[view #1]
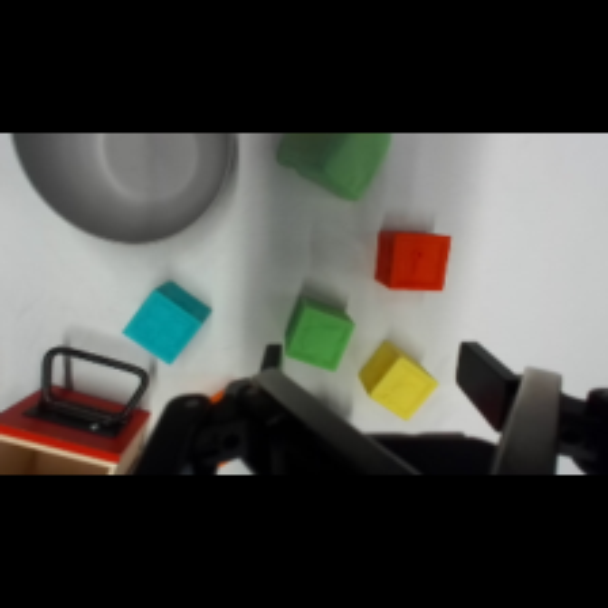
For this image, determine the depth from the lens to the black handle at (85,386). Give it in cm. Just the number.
38.1
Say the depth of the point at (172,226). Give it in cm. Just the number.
31.1
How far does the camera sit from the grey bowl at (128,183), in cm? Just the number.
33.4
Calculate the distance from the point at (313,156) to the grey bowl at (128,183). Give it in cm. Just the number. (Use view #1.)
18.9
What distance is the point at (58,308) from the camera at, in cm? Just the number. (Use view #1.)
35.9
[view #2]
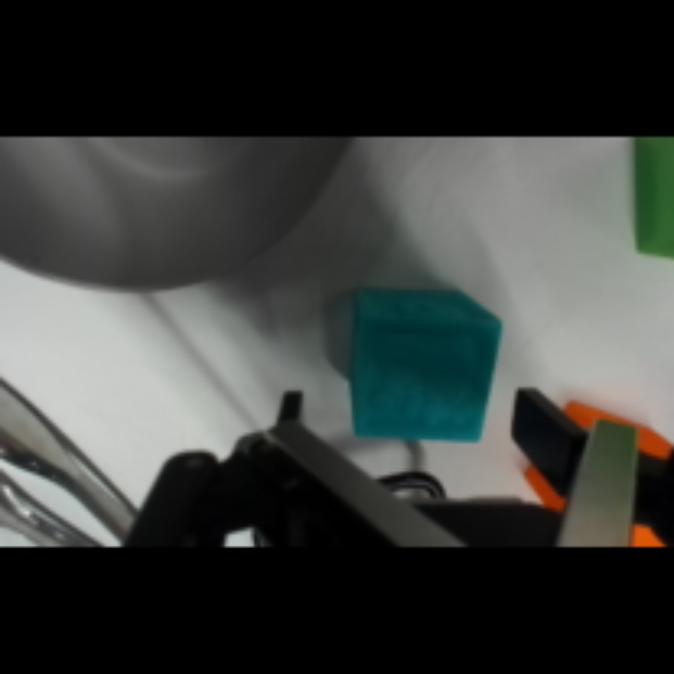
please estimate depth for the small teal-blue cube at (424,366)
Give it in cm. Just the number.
16.1
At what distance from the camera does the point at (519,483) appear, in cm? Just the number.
24.3
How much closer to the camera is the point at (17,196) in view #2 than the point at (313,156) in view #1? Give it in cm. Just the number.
15.6
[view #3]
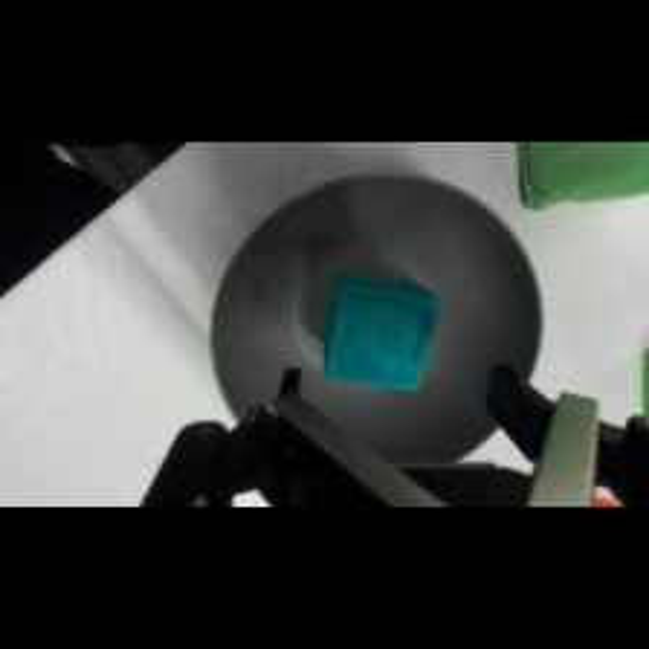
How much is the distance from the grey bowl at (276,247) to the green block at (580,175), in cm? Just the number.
17.5
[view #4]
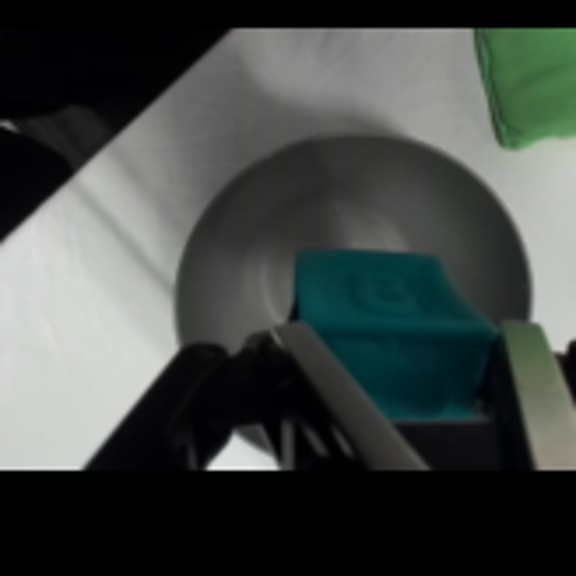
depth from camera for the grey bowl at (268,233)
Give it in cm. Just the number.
25.5
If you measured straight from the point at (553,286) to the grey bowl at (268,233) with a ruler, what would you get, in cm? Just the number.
18.3
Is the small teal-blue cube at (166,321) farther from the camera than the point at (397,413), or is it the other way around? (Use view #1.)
point at (397,413)
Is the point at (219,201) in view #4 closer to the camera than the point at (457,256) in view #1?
yes
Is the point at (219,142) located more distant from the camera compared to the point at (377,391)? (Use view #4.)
yes
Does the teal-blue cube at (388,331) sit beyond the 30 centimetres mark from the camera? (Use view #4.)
no
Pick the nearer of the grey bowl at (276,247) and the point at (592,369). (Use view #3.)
grey bowl at (276,247)
